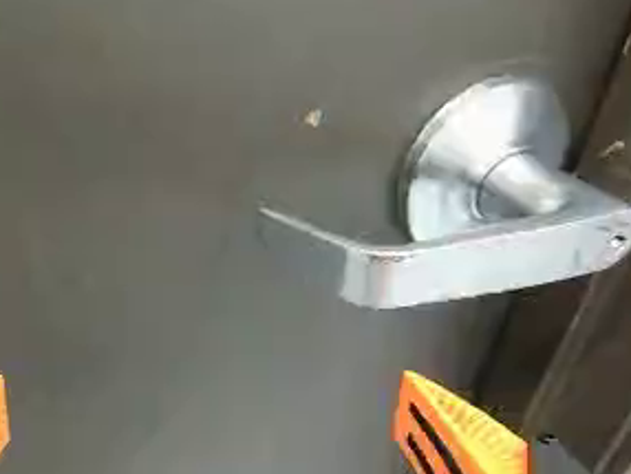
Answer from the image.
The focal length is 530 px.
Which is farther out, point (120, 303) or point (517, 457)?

point (120, 303)

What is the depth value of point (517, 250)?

0.204m

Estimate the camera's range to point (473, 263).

0.197m

